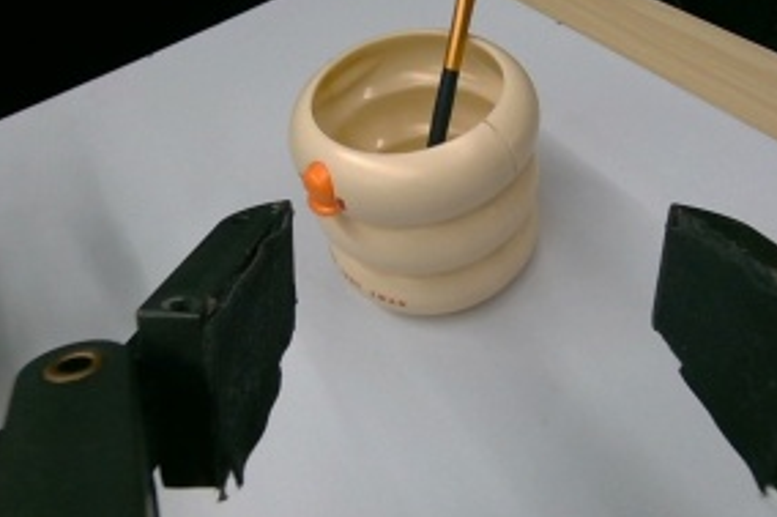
the cup width, estimated: 98 millimetres
